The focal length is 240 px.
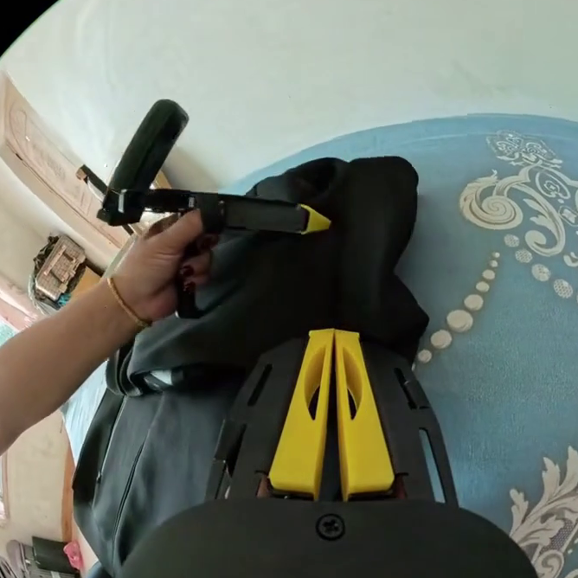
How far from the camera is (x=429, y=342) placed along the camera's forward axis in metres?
0.155

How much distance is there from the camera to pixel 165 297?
20.7 cm

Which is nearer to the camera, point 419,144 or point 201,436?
point 201,436

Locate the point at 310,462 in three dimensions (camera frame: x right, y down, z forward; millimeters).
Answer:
(4, 47, 55)

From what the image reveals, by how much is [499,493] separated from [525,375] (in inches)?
3.07

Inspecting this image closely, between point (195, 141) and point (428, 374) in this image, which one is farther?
point (195, 141)

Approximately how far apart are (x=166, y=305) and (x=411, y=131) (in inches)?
18.92

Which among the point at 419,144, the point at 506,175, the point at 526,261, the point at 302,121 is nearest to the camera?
the point at 526,261

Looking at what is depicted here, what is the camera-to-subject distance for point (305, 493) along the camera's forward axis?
4.8 centimetres

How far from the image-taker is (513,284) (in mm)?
139

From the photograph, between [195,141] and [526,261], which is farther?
[195,141]

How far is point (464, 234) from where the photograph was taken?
0.192 m

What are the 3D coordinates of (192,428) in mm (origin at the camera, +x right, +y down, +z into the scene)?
(-111, 144, 226)

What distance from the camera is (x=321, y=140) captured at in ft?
1.809

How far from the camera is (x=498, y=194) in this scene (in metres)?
0.195

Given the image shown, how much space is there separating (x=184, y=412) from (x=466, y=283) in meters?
0.318

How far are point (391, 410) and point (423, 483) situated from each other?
0.027 m

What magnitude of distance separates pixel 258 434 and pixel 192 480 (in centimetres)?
21.0

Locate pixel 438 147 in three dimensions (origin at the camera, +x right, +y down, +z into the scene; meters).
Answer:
(0.213, -0.231, 0.301)

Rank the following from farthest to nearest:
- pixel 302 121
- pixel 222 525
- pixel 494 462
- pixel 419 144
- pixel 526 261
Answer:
pixel 302 121, pixel 419 144, pixel 526 261, pixel 494 462, pixel 222 525

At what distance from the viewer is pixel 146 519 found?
179 mm

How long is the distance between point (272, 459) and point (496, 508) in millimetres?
140

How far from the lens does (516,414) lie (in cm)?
9.0
